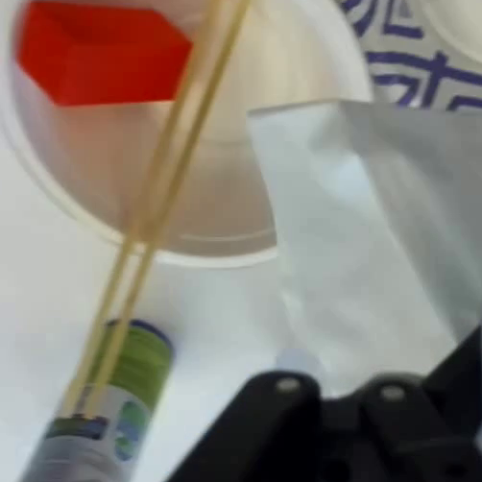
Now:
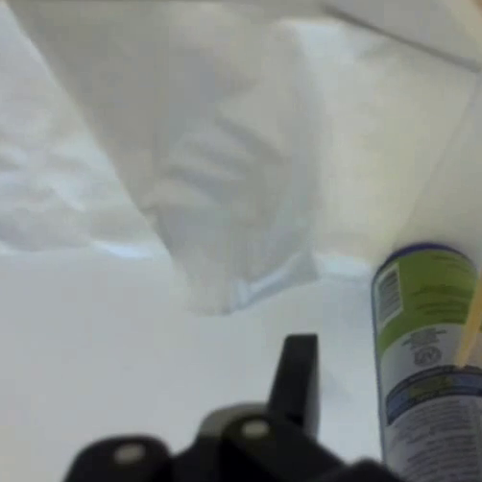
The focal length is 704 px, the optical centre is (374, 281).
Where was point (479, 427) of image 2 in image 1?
[75, 459]
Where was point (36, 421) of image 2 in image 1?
out of view
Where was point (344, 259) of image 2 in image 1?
[67, 322]
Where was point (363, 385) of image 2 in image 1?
hidden
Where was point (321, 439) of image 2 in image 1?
hidden
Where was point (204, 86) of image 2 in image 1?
out of view
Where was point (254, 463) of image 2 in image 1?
on the gripper
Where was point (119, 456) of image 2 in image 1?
on the gripper
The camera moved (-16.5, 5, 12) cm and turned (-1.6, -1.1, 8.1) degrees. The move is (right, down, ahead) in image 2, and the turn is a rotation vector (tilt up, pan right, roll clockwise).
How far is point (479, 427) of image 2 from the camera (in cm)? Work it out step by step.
Match in image 1: (75, 459)
Lens distortion: small
With the camera's turn undone = (75, 459) rotated by (1.6, 1.1, -8.1) degrees = (119, 476)
Shift in x = 119 - 479 = -360 px
Pixels from centre = 119 - 374 = -255 px
Depth = (focal length * move right - pixels from centre * move ahead) / shift = (704 * (-16.5) - (-255) * 12) / (-360) = (-11616 - (-3060)) / (-360) = -8556 / (-360) = 23.8 cm
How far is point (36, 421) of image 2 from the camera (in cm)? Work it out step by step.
Match in image 1: out of view, so can't triangulate
Estimated depth ~ 38.6 cm
